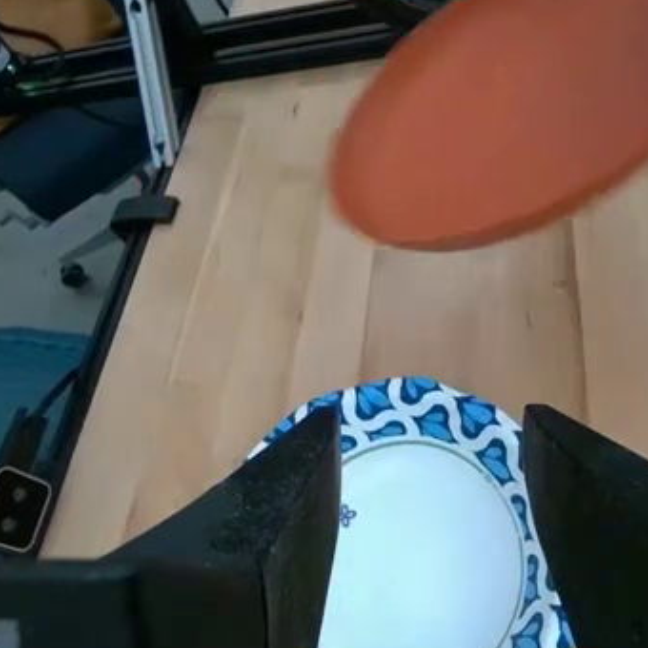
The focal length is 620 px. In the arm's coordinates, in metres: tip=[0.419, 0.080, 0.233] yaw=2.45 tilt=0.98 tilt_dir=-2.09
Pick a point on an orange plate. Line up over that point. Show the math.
Orange plate: at (540, 88)
Spot straight below the gripper: (517, 625)
Error right in the image ≈ 0.042 m
Error up in the image ≈ 0.196 m
Image right, in the arm's axes = (cos(yaw), sin(yaw)) = (cos(2.45), sin(2.45)) = (-0.770, 0.638)
Image up, in the arm's axes = (-sin(yaw), cos(yaw)) = (-0.638, -0.770)
Move = error right × image right + error up × image up = 0.042 × (-0.770, 0.638) + 0.196 × (-0.638, -0.770) = (-0.157, -0.124) m
Target = tip + move = (0.419, 0.080) + (-0.157, -0.124) = (0.262, -0.044) m
Distance to move = √((-0.157)² + (-0.124)²) = 0.200 m
Already lined up (within 0.02 m)? 0.200 ≥ 0.02, so no
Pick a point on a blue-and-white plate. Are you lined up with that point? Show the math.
Blue-and-white plate: at (443, 586)
Spot straight below the gripper: (517, 625)
Error right in the image ≈ -0.036 m
Error up in the image ≈ 0.022 m
Image right, in the arm's axes = (cos(yaw), sin(yaw)) = (cos(2.45), sin(2.45)) = (-0.770, 0.638)
Image up, in the arm's axes = (-sin(yaw), cos(yaw)) = (-0.638, -0.770)
Move = error right × image right + error up × image up = -0.036 × (-0.770, 0.638) + 0.022 × (-0.638, -0.770) = (0.014, -0.040) m
Target = tip + move = (0.419, 0.080) + (0.014, -0.040) = (0.433, 0.040) m
Distance to move = √(0.014² + (-0.040)²) = 0.042 m
Lined up (within 0.02 m)? 0.042 ≥ 0.02, so no
